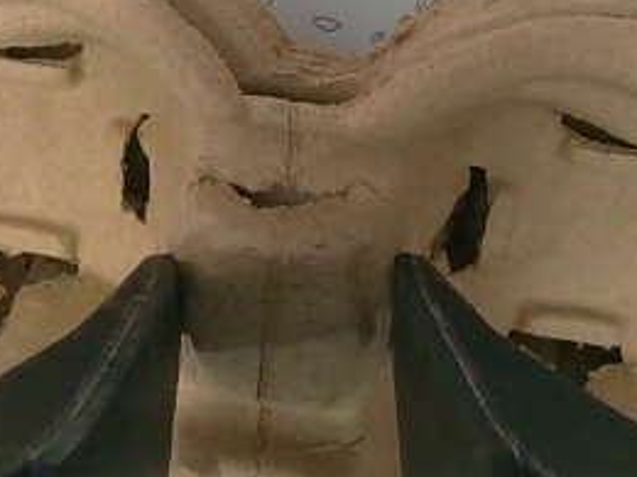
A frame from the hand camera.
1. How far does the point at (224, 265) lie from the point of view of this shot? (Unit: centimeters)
About 13.7 cm.
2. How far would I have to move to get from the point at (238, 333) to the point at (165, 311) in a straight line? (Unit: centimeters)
About 2.3 cm.
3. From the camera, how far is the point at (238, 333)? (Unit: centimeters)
About 14.4 cm.
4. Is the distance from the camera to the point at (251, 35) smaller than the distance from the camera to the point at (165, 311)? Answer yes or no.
No.
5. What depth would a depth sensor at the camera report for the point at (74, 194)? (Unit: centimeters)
About 16.8 cm.
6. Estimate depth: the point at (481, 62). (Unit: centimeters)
About 12.2 cm.
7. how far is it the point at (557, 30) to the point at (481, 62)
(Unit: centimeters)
About 1.0 cm.
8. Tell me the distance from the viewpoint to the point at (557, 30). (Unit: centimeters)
About 12.0 cm.
